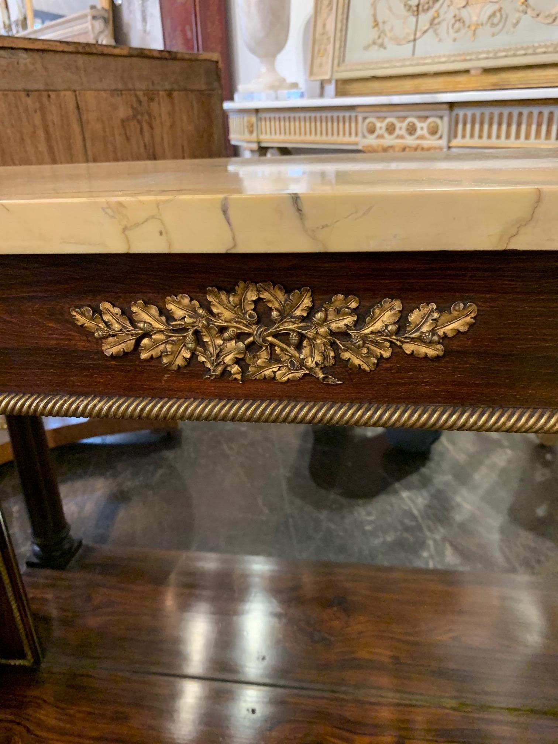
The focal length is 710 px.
How far does the black column base extend at its longest (cm)?
approximately 9.6 centimetres
Tell me the distance from the viewpoint to the dark wood leg at column 40, row 495. Give it in cm.
approximately 109.3 centimetres
